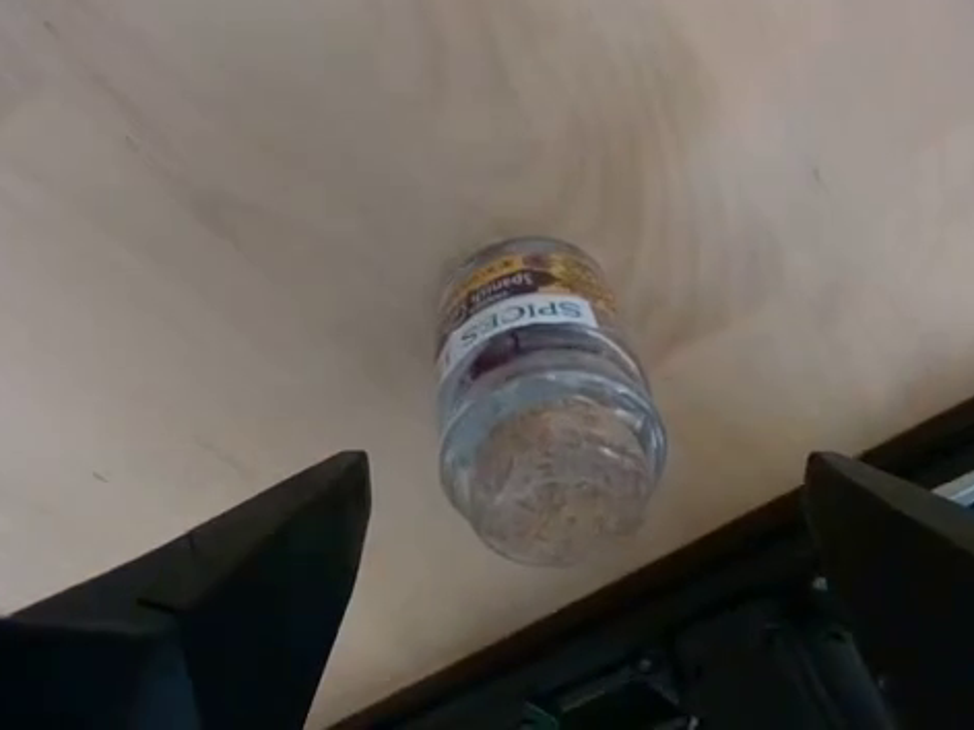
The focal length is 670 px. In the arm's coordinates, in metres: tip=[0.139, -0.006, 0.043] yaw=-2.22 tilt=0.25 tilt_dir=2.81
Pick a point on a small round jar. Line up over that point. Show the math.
Small round jar: at (543, 392)
Spot straight below the gripper: (588, 472)
Offset right in the picture: about -0.007 m
Offset up in the picture: about 0.015 m
Picture right, in the arm's axes = (cos(yaw), sin(yaw)) = (cos(-2.22), sin(-2.22)) = (-0.605, -0.797)
Picture up, in the arm's axes = (-sin(yaw), cos(yaw)) = (0.797, -0.605)
Move = offset right * picture right + offset up * picture up = -0.007 * (-0.605, -0.797) + 0.015 * (0.797, -0.605) = (0.016, -0.003) m
Goal = tip + move = (0.139, -0.006) + (0.016, -0.003) = (0.155, -0.009) m
Distance to move = sqrt(0.016^2 + (-0.003)^2) = 0.016 m
Lined up already (within 0.02 m)? 0.016 < 0.02, so yes
